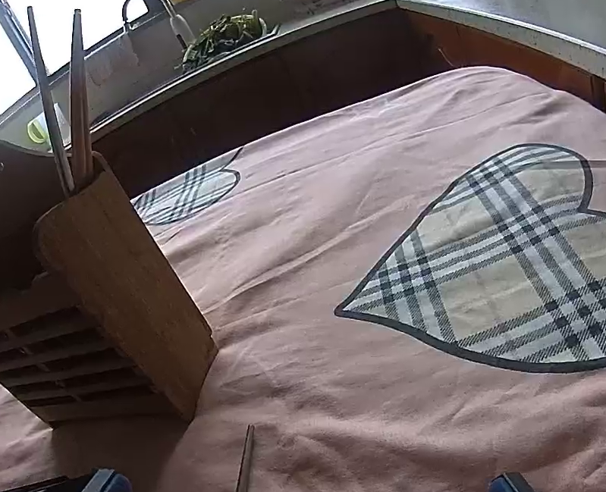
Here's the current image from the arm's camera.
> Compared with the point at (23, 8), is the point at (487, 210) closer to the camera?
a: Yes
b: No
a
> Tell me the distance from the camera to the point at (449, 366).
a: 38.1 centimeters
b: 20.5 centimeters
b
> Which sits further from the lens, the point at (70, 227) or the point at (286, 84)?
a: the point at (286, 84)
b: the point at (70, 227)
a
> Looking at this photo, what's the depth of the point at (70, 405)?
a: 65.2 centimeters
b: 17.2 centimeters
c: 41.8 centimeters
d: 26.8 centimeters
d
> depth from camera for the point at (264, 31)
a: 92.6 centimeters
b: 141.1 centimeters
b
